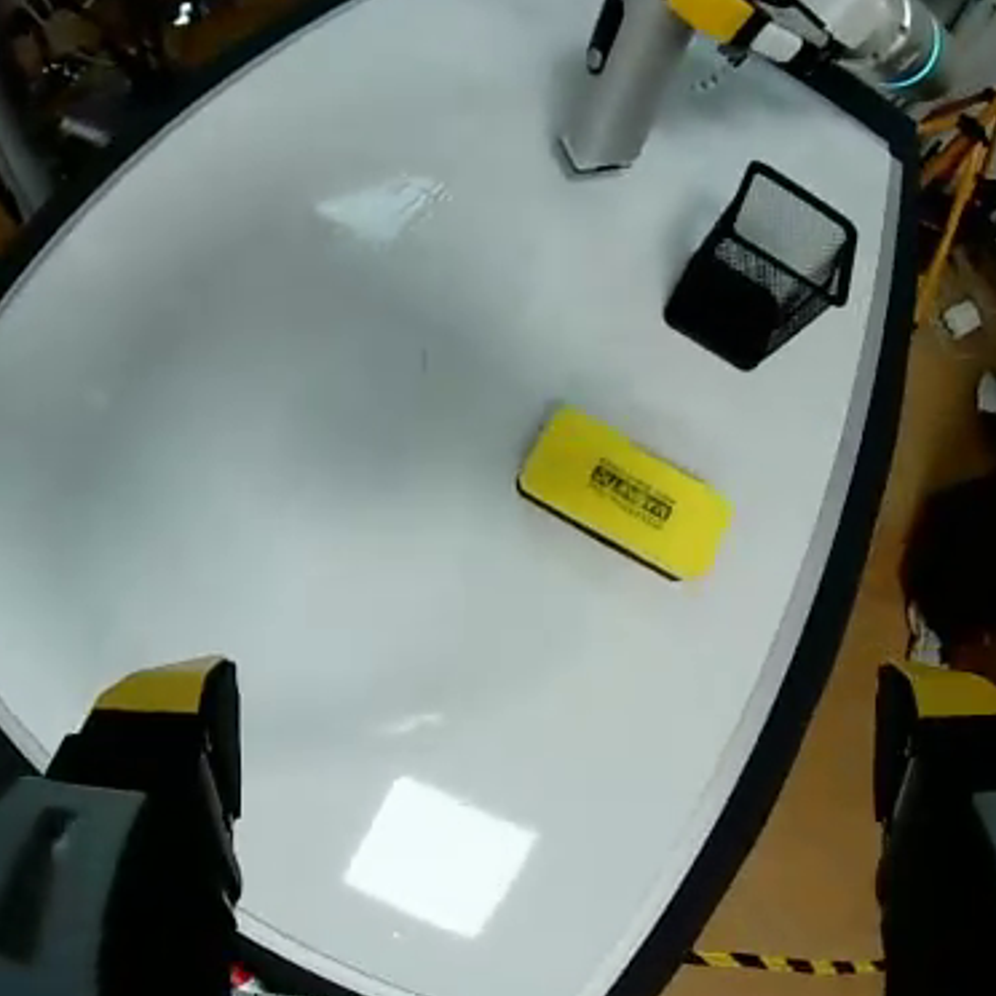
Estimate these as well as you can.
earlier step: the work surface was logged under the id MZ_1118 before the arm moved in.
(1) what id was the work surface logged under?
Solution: it was logged under MZ_1118.
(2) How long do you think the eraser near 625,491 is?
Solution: It's about 4.4 inches long.
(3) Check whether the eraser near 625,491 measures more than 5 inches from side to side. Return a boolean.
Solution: false
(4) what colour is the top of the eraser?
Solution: the top of the eraser is yellow with dark printing on it.
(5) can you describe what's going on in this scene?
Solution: a gripper is looking down at a shiny whiteboard surface with a dark frame. a board eraser and a mesh holder are lying on it, and part of another robot arm is holding a grey object near the top. the floor and some clutter can be seen around the edges.
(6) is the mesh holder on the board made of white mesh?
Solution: no, the mesh holder is black.
